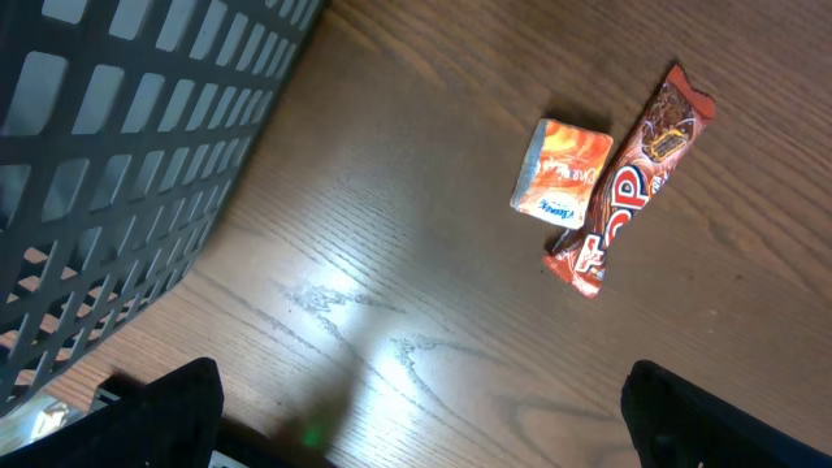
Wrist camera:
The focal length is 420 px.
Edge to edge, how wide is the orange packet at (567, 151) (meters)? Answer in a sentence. The span of the orange packet at (567, 151) from edge to edge is 0.054 m.
